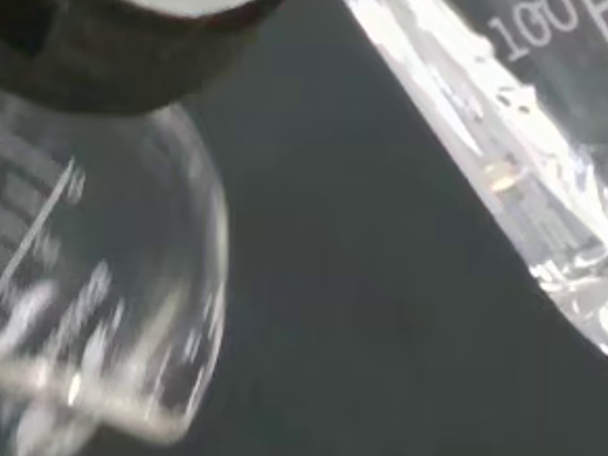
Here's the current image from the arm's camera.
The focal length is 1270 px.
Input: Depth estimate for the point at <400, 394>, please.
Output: 32.8 cm
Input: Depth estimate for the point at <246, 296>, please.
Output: 32.2 cm
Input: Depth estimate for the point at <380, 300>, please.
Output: 34.5 cm
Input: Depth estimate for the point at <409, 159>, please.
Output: 38.9 cm
